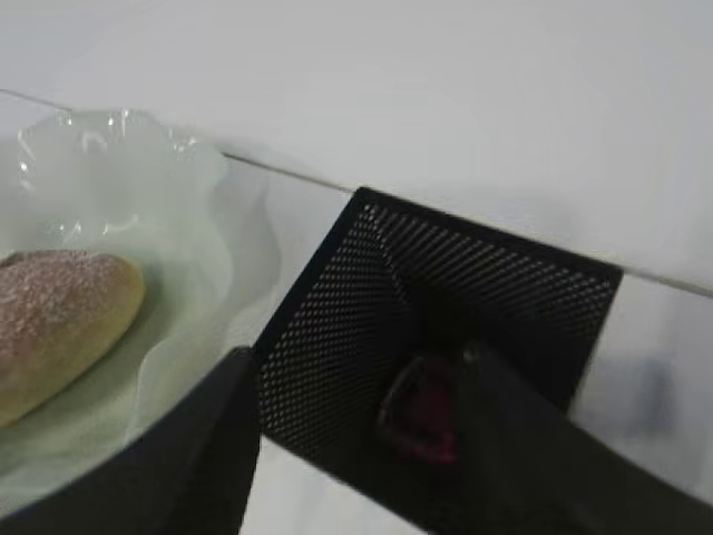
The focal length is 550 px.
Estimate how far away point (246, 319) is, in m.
0.271
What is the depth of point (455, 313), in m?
0.186
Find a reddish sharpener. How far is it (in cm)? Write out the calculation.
Position in the image: (423, 411)
Edges: (414, 358), (414, 455)
Size in the image = 455 - 358 = 97 px
True size ≈ 3.6 cm
Depth = focal length · true size / size in the image = 550 · 3.6 / 97 = 20.4 cm
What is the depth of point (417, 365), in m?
0.218
